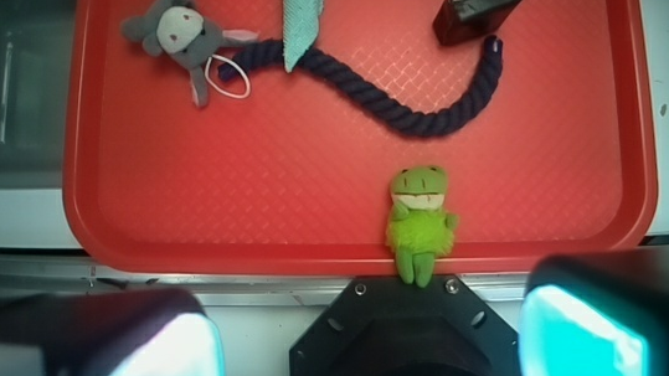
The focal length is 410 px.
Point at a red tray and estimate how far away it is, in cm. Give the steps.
Pixel: (592, 209)
Endpoints: (72, 75), (644, 60)
Size in the image = √((644 - 72)² + (75 - 60)²) = 572 px
True size ≈ 40.2 cm
Depth = focal length · true size / size in the image = 410 · 40.2 / 572 = 28.8 cm
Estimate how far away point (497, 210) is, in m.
0.28
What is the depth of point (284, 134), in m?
0.28
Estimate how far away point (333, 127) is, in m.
0.28
